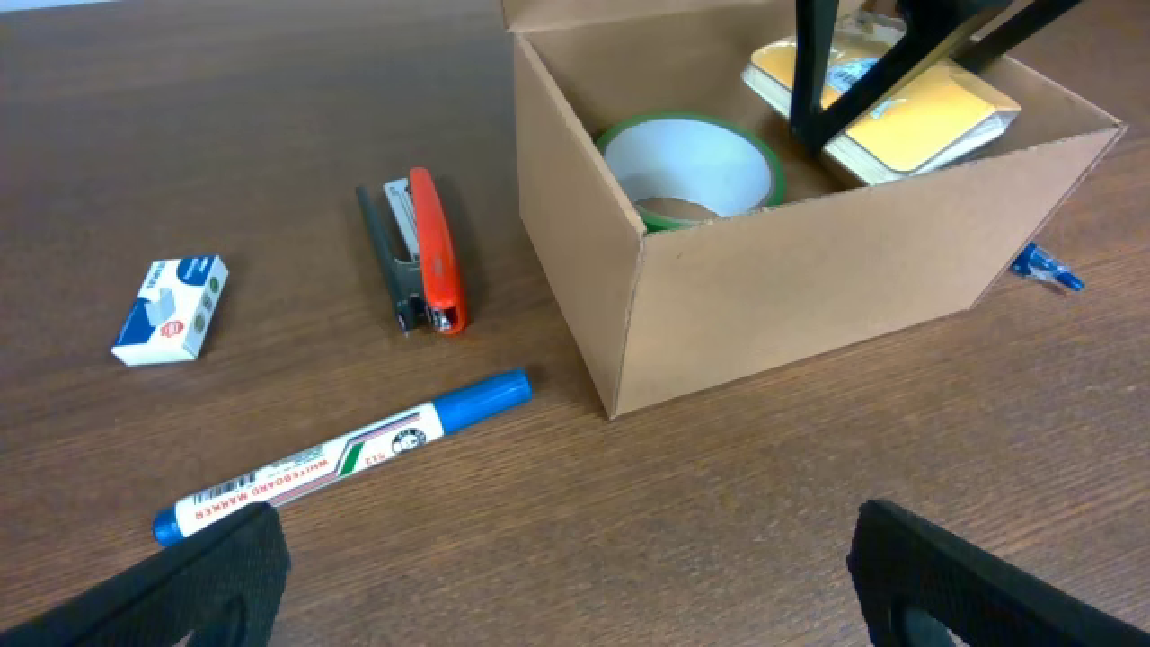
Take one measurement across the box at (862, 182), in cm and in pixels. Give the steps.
True size ≈ 23.5 cm
Opposite edges: (522, 211), (1093, 163)
Size in pixels = sqrt((1093 - 522)^2 + (211 - 163)^2) = 573 px
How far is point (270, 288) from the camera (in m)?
0.28
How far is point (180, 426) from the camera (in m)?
0.23
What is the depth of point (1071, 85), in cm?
42.9
